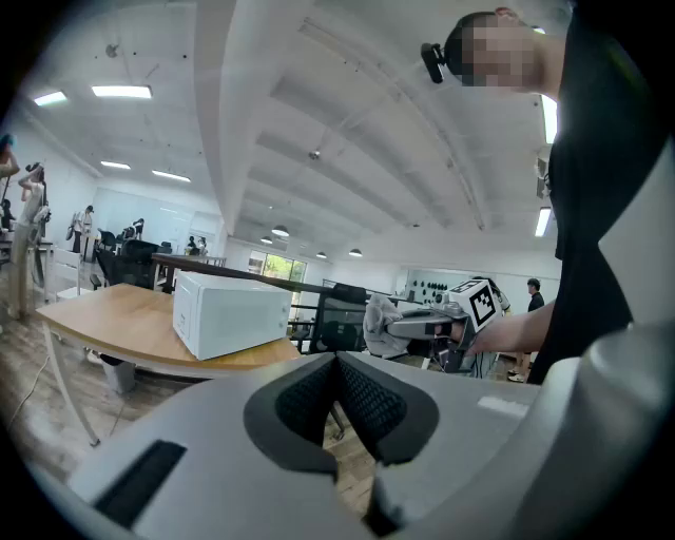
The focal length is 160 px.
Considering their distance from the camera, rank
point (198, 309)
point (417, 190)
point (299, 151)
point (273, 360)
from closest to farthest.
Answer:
point (198, 309)
point (273, 360)
point (299, 151)
point (417, 190)

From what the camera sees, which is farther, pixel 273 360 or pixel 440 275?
pixel 440 275

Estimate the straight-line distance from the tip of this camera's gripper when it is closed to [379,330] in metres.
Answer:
0.17

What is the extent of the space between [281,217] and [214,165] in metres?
4.71

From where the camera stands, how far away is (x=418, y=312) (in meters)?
0.27

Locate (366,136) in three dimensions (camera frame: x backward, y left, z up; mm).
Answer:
(-2310, -527, 2370)

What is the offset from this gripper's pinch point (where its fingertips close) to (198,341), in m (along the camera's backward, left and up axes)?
(-0.269, 0.437, -0.169)

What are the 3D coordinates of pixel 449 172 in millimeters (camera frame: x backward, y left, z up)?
(-2515, -2281, 1974)

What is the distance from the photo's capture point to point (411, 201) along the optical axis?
13.396ft

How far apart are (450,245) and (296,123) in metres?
5.53

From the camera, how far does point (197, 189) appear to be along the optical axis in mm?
3841

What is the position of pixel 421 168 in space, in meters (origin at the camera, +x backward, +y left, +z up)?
(-2.714, -1.735, 2.094)

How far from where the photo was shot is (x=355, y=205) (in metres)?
4.98

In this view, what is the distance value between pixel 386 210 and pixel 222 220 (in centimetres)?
549.8

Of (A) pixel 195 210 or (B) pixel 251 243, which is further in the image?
(B) pixel 251 243

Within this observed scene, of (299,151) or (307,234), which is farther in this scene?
(307,234)

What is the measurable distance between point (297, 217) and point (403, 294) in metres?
5.00

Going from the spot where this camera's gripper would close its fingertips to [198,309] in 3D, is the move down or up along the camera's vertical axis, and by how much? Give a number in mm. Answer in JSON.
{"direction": "down", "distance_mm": 67}

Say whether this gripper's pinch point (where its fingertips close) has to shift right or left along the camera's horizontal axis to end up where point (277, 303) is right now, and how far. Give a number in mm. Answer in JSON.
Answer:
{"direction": "left", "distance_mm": 284}

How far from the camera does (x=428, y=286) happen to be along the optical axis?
18.326 ft

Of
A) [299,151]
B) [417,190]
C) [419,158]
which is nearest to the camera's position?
[419,158]

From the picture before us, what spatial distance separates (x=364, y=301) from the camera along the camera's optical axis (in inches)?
61.92

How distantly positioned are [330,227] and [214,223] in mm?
4366

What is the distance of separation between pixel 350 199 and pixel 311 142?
2.24 m

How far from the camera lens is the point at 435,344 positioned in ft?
0.79

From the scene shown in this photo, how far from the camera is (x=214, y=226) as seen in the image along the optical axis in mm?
4660

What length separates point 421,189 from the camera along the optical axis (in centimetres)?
339.1
